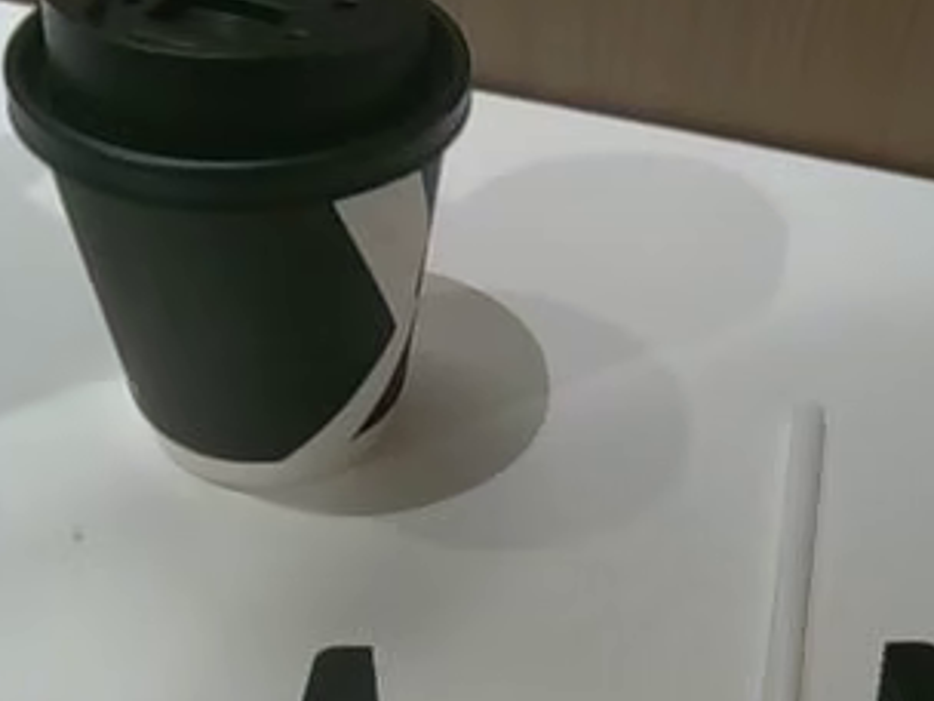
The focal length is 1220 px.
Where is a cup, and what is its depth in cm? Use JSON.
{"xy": [244, 90], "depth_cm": 21.0}
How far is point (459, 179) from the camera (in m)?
0.391
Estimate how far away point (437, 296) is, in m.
0.346
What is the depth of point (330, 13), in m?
0.231
